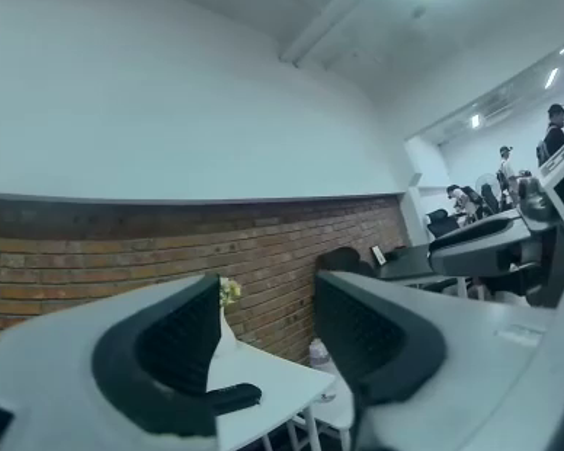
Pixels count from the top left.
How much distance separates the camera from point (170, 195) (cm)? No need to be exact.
Approximately 85 cm

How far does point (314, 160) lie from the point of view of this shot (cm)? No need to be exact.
Approximately 154 cm

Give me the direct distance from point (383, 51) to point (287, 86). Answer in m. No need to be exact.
Approximately 1.67 m

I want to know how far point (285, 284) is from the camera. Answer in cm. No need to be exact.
Approximately 134 cm

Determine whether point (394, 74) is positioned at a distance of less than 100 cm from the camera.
No

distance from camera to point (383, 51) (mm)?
Approximately 2048 mm

